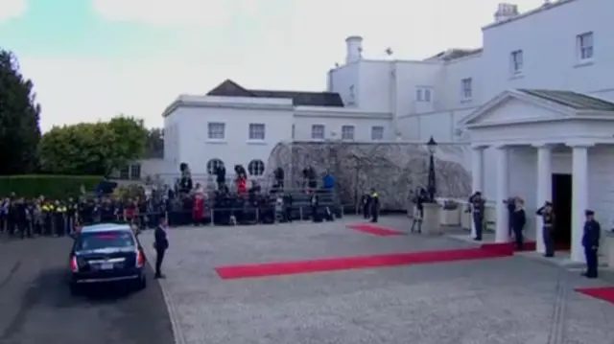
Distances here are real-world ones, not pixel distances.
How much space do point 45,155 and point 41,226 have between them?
21693 mm

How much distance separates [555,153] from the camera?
74.6 feet

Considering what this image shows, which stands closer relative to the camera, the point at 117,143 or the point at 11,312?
the point at 11,312

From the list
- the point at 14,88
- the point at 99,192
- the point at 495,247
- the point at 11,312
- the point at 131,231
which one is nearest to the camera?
the point at 11,312

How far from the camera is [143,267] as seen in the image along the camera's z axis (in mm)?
17031

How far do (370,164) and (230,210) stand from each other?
1086 cm

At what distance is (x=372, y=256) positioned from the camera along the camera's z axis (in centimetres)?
2195

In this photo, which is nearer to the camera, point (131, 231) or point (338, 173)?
point (131, 231)

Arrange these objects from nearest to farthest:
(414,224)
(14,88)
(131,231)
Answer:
(131,231) → (414,224) → (14,88)

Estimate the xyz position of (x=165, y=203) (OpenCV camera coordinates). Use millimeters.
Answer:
(-6579, 1472, 33000)

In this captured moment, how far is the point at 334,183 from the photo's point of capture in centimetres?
3838

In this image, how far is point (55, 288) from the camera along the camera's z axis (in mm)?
17641

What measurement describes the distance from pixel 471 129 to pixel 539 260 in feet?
19.5

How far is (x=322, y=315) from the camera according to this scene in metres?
14.0

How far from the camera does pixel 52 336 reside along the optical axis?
12695 millimetres

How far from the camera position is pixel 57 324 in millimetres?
13719

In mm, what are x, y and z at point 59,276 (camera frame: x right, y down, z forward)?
(-6825, 2889, 19609)

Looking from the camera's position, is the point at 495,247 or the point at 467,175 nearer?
the point at 495,247

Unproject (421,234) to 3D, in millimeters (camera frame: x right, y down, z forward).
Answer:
(4512, 2454, 27938)

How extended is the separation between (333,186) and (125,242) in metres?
21.0

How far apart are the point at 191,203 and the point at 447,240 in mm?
12687

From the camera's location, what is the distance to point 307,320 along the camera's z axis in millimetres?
13656

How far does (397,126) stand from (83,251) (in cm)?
3487
